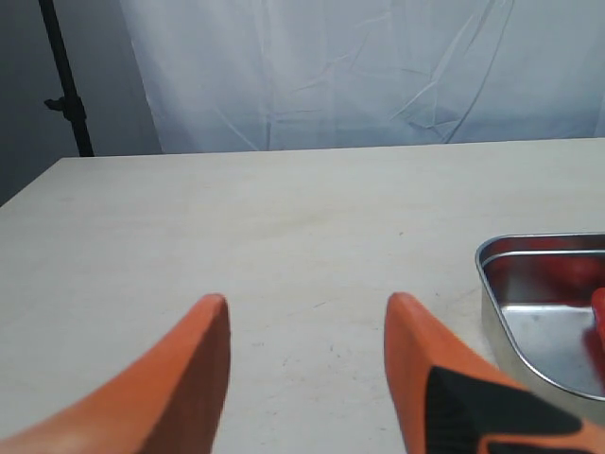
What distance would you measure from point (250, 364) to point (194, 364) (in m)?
0.28

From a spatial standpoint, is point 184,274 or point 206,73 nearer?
point 184,274

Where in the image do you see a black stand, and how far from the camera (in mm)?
(64, 86), 722 mm

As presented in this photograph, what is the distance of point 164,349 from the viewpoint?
88 mm

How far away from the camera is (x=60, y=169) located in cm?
67.7

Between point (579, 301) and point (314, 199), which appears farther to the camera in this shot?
point (314, 199)

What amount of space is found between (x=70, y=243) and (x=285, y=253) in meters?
0.23

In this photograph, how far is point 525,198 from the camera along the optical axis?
53.4 cm

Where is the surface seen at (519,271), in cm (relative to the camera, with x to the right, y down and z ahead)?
(17.4, 5.2, 37.3)

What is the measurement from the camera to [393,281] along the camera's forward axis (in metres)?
0.42

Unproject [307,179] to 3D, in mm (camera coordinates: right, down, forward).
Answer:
(9, -36, 610)

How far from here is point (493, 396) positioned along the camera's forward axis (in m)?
0.07

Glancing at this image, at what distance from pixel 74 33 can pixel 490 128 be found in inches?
25.50

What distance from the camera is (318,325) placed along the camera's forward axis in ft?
1.25

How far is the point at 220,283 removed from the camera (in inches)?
17.09

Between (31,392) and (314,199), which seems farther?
(314,199)

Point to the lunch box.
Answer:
(492, 284)

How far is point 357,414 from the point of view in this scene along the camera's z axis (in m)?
0.31

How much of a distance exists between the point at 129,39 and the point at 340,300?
53.3 cm
